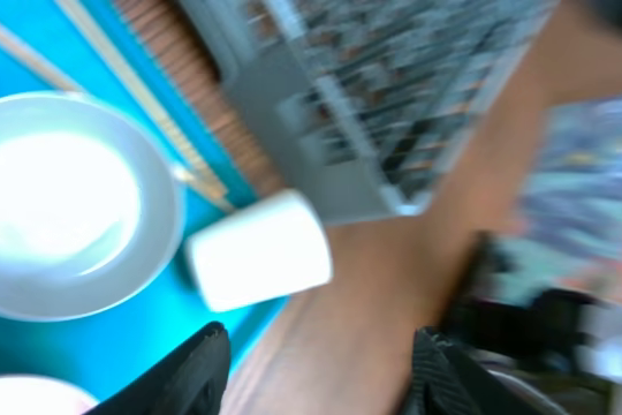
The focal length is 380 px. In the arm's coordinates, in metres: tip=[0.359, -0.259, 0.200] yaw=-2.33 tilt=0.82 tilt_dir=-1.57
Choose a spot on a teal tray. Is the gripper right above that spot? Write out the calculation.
Teal tray: at (95, 351)
Spot straight below the gripper: (153, 279)
Gap right in the image ≈ -0.023 m
Gap up in the image ≈ -0.049 m
Image right, in the arm's axes = (cos(yaw), sin(yaw)) = (cos(-2.33), sin(-2.33)) = (-0.688, -0.725)
Image up, in the arm's axes = (-sin(yaw), cos(yaw)) = (0.725, -0.688)
Move = gap right × image right + gap up × image up = -0.023 × (-0.688, -0.725) + (-0.049) × (0.725, -0.688) = (-0.020, 0.050) m
Target = tip + move = (0.359, -0.259) + (-0.020, 0.050) = (0.339, -0.209) m
Distance to move = √((-0.020)² + 0.050²) = 0.054 m
Lined up (within 0.02 m)? 0.054 ≥ 0.02, so no
